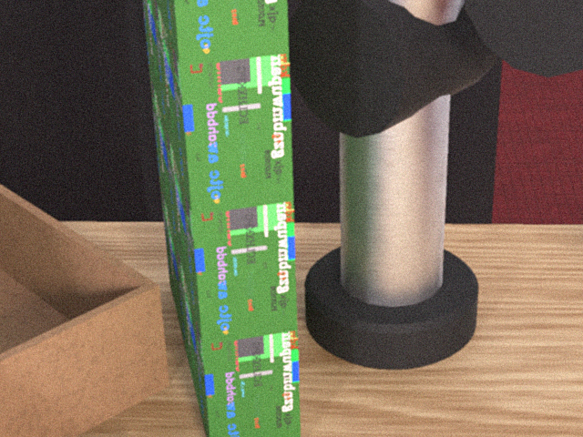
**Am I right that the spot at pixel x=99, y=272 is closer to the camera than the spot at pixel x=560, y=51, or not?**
no

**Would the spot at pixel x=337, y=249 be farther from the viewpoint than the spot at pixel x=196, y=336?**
yes

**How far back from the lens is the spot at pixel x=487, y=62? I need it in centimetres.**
68.6

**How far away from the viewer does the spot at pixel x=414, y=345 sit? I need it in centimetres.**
71.9

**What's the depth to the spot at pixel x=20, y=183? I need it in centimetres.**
212.6

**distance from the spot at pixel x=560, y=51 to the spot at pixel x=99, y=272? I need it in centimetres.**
32.7

